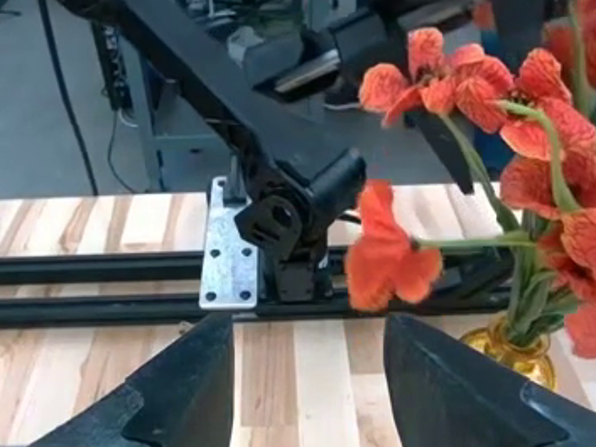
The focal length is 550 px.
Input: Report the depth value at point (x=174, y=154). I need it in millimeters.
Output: 2126 millimeters from the camera.
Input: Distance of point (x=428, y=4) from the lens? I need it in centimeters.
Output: About 24.8 centimeters.
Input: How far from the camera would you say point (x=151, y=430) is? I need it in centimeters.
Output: Somewhere near 6.0 centimeters.
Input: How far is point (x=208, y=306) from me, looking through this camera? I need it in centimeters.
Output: That's 46.1 centimeters.
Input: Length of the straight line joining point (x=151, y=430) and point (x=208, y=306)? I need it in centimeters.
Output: Estimated: 40.9 centimeters.
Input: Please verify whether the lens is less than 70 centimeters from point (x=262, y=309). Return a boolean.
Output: true
